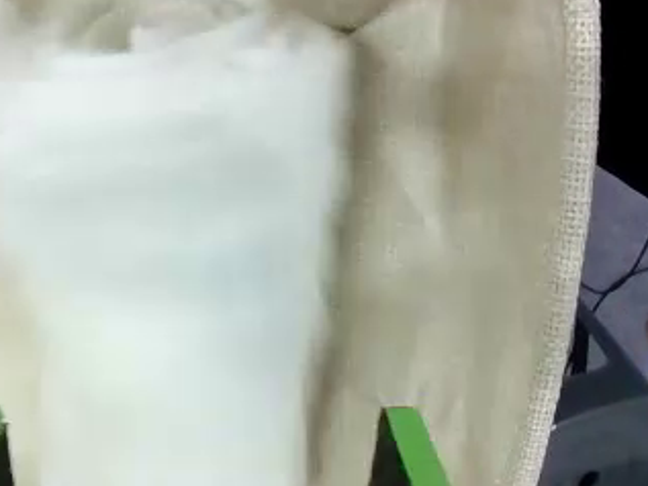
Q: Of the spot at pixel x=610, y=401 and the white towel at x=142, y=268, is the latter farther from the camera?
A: No
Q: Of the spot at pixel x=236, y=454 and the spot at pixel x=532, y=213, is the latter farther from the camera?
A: No
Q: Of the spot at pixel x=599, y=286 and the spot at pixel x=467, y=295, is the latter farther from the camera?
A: No
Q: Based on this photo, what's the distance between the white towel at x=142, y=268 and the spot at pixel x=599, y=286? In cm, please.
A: Around 115.4 cm
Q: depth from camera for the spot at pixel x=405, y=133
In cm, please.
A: Around 22.1 cm
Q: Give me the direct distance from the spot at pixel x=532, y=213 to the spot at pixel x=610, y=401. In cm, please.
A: Around 91.9 cm
